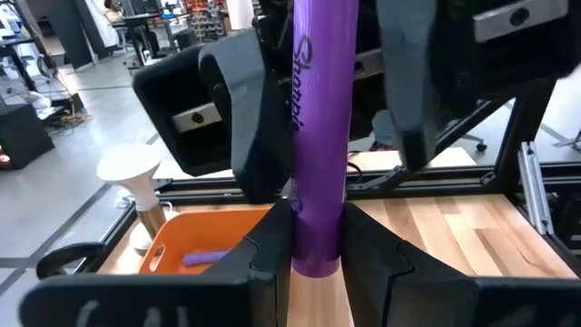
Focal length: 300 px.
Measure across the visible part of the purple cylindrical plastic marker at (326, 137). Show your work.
True span ≈ 1.6 cm
Edges: (294, 136), (348, 139)
Span in pixels = √((348 - 294)² + (139 - 136)²) = 54 px
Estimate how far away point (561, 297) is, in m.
0.036
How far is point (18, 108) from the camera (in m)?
2.765
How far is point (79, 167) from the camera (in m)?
2.742
